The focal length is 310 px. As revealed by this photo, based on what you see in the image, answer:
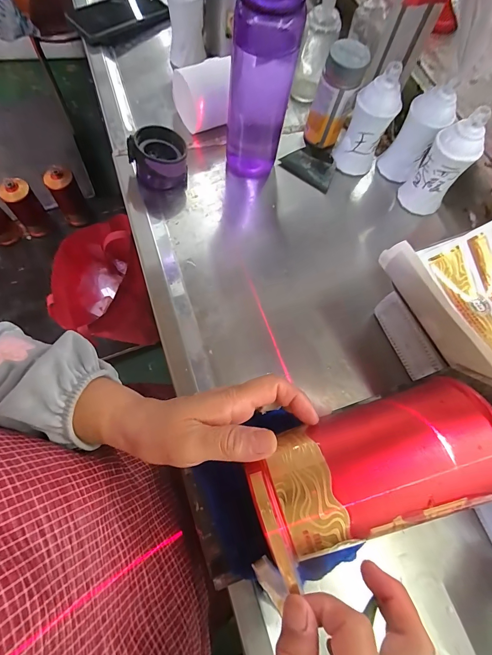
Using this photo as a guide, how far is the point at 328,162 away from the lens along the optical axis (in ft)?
1.617

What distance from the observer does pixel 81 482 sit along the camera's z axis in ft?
0.705

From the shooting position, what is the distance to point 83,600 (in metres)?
0.172

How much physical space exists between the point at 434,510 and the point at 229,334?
0.245 metres

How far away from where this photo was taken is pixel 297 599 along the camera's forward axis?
0.172 meters

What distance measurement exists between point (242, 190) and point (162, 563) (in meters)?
0.466

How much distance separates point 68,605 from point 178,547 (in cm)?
13.3

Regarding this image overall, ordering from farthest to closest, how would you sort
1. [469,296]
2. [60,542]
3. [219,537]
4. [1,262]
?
1. [1,262]
2. [469,296]
3. [219,537]
4. [60,542]

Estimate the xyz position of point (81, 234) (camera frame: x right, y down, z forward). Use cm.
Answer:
(-39.4, -21.3, 74.7)

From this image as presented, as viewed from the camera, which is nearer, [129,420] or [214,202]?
[129,420]

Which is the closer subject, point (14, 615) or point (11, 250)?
point (14, 615)

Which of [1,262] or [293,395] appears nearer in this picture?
[293,395]

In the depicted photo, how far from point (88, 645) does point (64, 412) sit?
0.479 ft

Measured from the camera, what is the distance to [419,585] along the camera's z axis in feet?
0.904

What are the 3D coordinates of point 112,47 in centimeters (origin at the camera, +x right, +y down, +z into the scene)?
(-22.8, -46.5, 56.6)

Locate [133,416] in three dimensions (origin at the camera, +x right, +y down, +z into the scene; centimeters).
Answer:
(-8.3, 6.6, 21.8)

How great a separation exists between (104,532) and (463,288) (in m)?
0.414

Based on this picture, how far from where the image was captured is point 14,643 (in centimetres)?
12.5

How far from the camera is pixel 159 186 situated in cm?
43.8

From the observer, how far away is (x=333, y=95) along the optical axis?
447 mm

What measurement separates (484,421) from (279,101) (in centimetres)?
41.2

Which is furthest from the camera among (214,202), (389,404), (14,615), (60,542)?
(214,202)

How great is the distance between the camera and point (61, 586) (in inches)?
6.41
